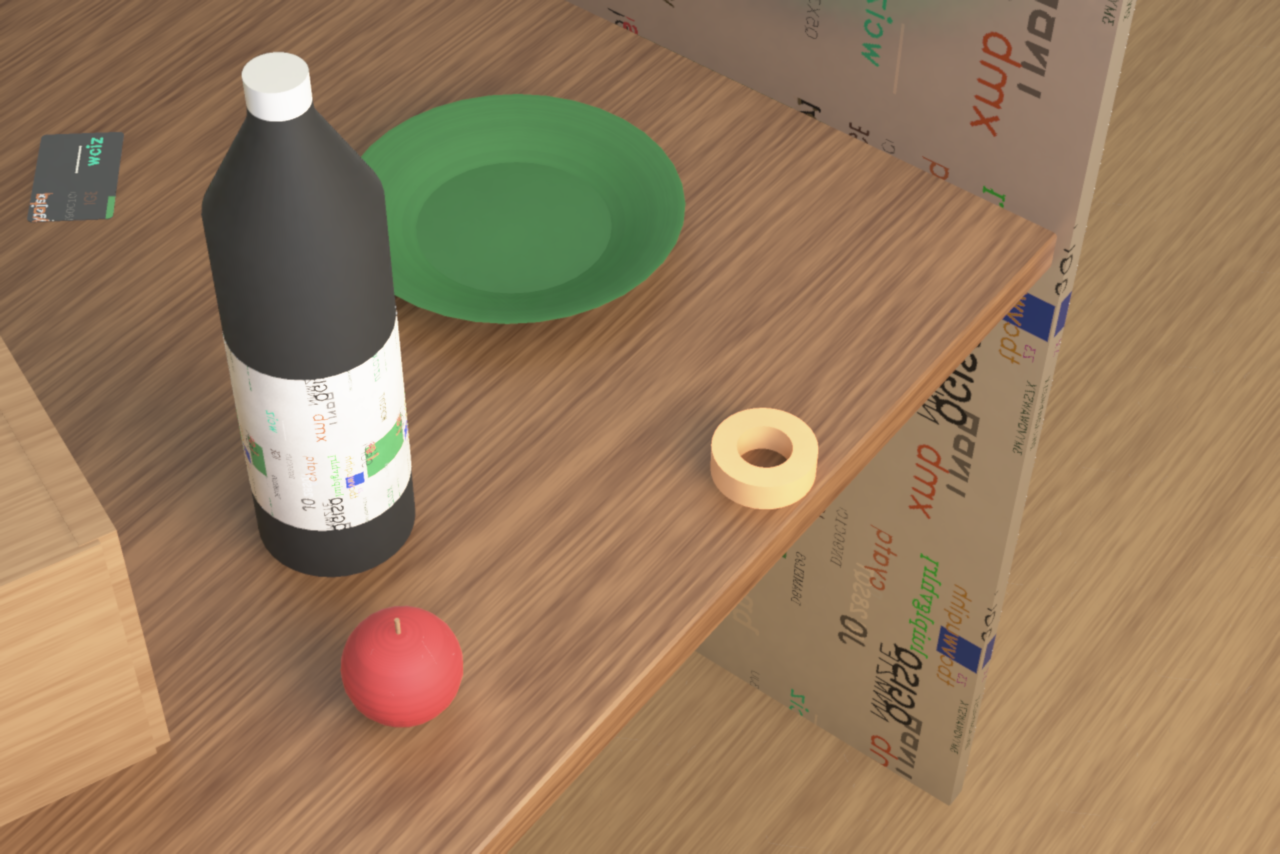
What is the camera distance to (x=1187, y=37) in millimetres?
2594

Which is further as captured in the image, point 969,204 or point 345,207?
point 969,204

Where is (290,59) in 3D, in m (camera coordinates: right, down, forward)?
(-0.160, -0.168, 0.988)

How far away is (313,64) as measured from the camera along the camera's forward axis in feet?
4.87

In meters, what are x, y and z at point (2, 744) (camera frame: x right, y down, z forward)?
(-0.304, 0.152, 1.031)

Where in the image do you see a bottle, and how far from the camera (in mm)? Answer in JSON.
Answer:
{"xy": [310, 330], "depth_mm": 1042}

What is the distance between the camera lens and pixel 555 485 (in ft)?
4.03

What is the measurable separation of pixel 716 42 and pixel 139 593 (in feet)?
1.84

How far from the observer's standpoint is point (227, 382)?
1.28 metres

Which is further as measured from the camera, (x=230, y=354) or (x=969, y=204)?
(x=969, y=204)

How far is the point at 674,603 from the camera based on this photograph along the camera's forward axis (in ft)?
3.84

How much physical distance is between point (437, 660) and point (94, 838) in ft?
0.62

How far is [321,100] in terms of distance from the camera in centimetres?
145.9

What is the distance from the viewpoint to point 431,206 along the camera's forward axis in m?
1.38

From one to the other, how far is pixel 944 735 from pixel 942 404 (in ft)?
1.22

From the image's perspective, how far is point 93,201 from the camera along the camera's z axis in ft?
4.54

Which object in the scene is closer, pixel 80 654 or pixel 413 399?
pixel 80 654

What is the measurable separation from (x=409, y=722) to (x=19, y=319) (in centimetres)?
40.5
